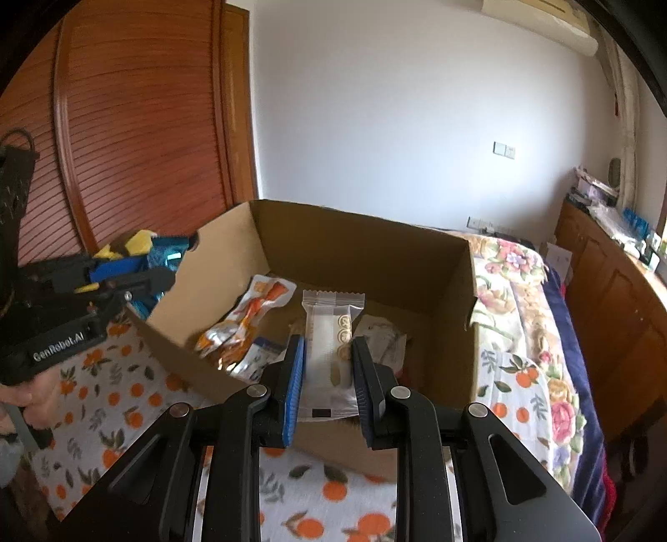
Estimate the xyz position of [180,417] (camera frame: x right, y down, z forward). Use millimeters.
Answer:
(-45, 44, 61)

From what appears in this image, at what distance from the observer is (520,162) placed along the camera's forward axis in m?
1.272

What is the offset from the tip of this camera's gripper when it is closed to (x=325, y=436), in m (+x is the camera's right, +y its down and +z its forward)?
(-0.002, 0.058, 0.001)

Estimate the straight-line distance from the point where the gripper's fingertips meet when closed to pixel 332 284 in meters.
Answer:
0.243

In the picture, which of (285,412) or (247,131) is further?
(247,131)

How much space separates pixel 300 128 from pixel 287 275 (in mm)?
1778

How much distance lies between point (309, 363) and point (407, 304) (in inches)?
9.77

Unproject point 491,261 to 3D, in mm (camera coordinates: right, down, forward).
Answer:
(688, -59, 911)

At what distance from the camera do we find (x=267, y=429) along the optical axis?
0.067 metres

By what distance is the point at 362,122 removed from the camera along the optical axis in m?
1.582

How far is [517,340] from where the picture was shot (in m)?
0.578

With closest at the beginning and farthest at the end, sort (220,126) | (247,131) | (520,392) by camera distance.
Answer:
(520,392) → (220,126) → (247,131)

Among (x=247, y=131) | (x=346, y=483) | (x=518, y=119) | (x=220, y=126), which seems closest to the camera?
(x=346, y=483)

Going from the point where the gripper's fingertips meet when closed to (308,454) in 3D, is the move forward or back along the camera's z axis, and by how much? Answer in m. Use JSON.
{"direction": "forward", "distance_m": 0.062}

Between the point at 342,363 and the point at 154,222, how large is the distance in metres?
0.926

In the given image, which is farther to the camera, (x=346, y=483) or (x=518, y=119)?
(x=518, y=119)

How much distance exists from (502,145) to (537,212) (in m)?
0.575

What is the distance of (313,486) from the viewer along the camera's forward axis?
0.166 meters

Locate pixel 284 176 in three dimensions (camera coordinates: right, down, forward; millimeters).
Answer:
(-354, -844, 2049)

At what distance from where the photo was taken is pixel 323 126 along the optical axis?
5.552ft

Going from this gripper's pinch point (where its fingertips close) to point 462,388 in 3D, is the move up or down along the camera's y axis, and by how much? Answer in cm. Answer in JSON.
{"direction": "down", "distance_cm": 3.4}

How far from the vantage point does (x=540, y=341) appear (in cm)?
55.0

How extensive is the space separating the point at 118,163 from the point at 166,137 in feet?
0.714

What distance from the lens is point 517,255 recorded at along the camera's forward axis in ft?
2.976

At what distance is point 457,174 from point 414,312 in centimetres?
162.6

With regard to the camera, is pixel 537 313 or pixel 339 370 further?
pixel 537 313

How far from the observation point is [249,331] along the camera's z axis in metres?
0.295
